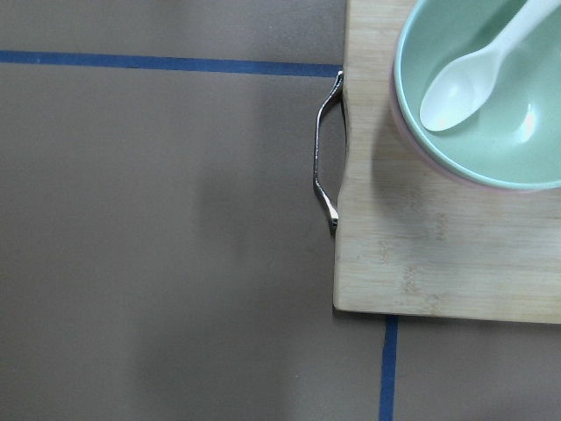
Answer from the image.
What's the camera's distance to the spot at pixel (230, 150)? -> approx. 0.308 metres
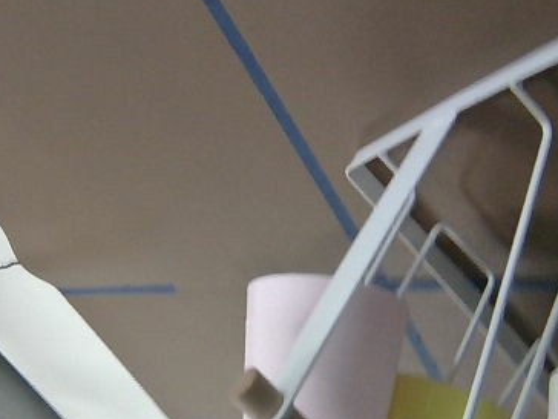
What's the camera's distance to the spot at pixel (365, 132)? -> approx. 0.370 metres
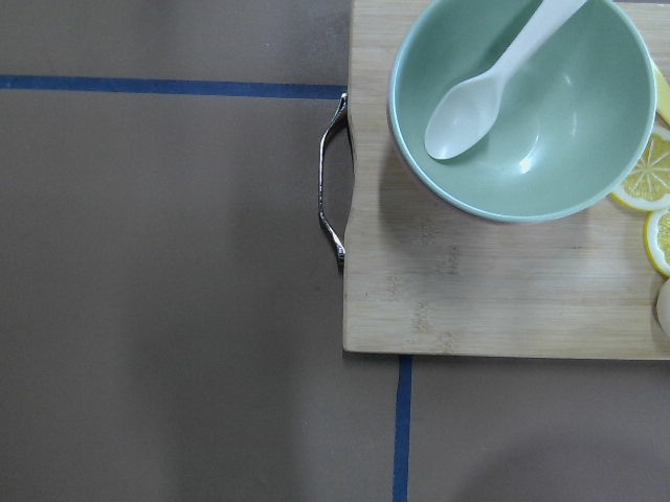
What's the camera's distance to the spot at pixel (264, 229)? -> approx. 0.335 metres
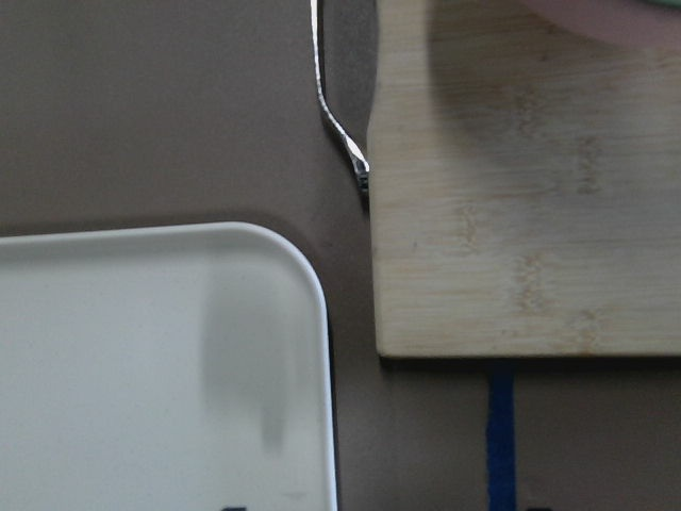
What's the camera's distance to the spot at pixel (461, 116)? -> approx. 0.165 metres
